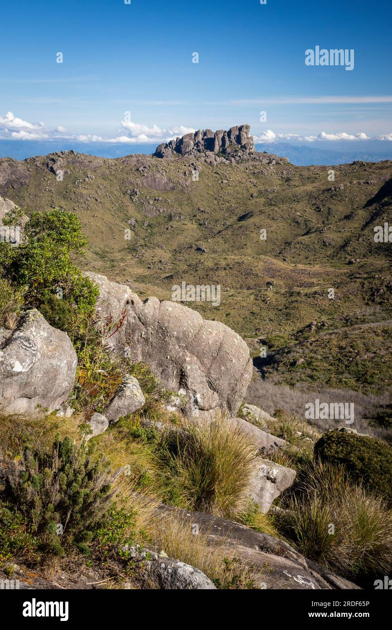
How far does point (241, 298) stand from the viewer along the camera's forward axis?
6334cm

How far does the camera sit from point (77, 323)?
7664mm

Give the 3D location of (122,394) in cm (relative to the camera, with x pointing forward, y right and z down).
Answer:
(719, -151, 162)

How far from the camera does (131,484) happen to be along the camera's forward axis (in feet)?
16.6

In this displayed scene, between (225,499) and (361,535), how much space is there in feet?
7.41

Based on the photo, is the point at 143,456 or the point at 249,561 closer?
the point at 249,561

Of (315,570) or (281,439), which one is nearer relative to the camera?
(315,570)

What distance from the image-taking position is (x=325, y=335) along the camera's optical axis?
40625 mm

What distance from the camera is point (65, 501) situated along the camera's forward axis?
11.0 ft

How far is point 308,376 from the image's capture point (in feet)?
100

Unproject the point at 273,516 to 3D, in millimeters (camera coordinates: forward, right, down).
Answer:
(6605, 1459, 3795)

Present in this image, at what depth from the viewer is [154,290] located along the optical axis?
69.2 metres

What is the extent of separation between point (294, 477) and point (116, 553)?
6.03 meters

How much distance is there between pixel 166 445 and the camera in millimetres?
6805

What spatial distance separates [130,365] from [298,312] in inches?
1925

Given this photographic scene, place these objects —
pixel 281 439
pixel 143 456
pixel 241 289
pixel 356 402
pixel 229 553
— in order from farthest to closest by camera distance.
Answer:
1. pixel 241 289
2. pixel 356 402
3. pixel 281 439
4. pixel 143 456
5. pixel 229 553

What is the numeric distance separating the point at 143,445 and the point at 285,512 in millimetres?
3017

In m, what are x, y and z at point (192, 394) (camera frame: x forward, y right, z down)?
(9.62, -0.11, 2.20)

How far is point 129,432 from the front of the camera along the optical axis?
699 cm

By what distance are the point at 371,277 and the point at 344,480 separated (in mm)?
58649

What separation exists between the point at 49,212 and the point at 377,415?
69.5ft
